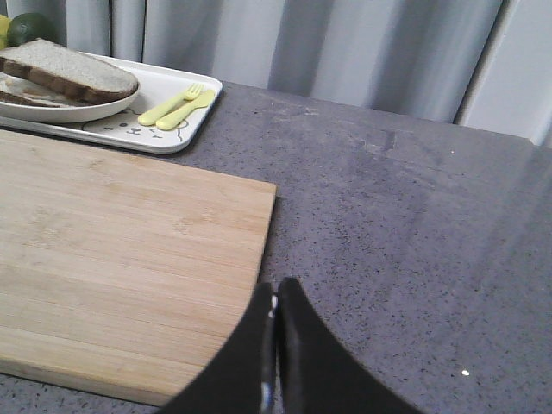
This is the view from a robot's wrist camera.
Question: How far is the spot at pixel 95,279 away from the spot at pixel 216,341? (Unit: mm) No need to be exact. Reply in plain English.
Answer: Taking depth into account, the spot at pixel 95,279 and the spot at pixel 216,341 are 96 millimetres apart.

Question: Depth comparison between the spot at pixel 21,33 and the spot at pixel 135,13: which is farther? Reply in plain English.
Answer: Of the pair the spot at pixel 21,33 and the spot at pixel 135,13, the one farther out is the spot at pixel 135,13.

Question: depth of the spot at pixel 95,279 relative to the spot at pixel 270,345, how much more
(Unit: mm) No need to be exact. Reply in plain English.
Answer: Along the viewing axis, the spot at pixel 95,279 lies beyond the spot at pixel 270,345 by 206 millimetres.

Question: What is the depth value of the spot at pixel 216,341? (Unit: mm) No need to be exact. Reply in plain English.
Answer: The distance from the camera to the spot at pixel 216,341 is 262 millimetres.

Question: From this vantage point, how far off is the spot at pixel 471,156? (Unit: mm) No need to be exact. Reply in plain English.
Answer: The photo places the spot at pixel 471,156 at a depth of 622 millimetres.

